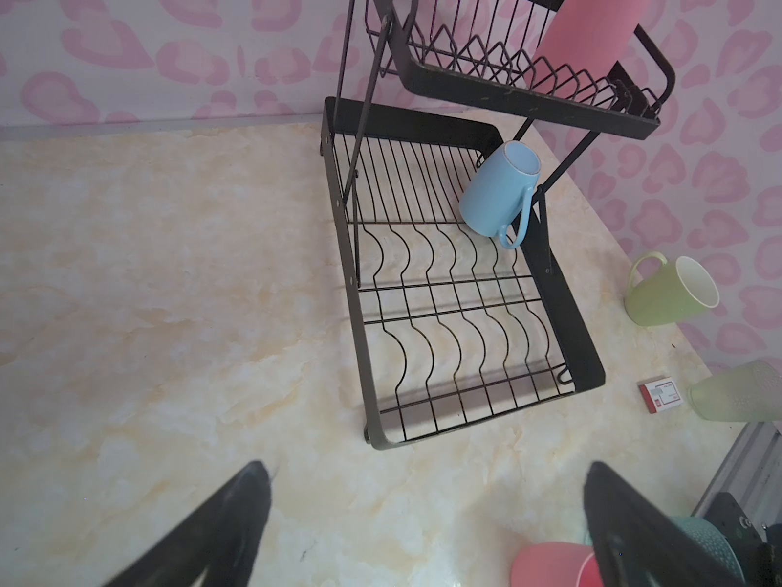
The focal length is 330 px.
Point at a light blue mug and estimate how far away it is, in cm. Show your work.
Position in the image: (500, 191)
Endpoints: (475, 174), (532, 205)
Size in the image = √((532 - 475)² + (205 - 174)²) = 65 px
Physical size ≈ 8.4 cm
Distance = focal length · physical size / size in the image = 330 · 8.4 / 65 = 42.6 cm
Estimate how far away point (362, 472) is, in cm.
32.1
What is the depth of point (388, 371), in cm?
36.1
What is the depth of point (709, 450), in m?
0.499
